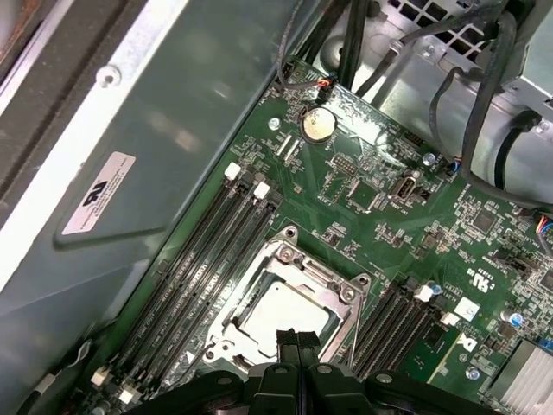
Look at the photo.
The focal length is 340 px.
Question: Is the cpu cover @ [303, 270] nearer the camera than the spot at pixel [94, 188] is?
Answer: No.

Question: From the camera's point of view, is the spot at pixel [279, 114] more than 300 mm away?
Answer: No.

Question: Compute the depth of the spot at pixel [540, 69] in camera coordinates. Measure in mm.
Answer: 135 mm.

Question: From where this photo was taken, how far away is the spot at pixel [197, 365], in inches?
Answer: 8.6 in.

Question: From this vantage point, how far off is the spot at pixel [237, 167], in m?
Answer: 0.200 m.

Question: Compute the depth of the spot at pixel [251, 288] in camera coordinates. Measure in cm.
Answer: 21.4 cm.

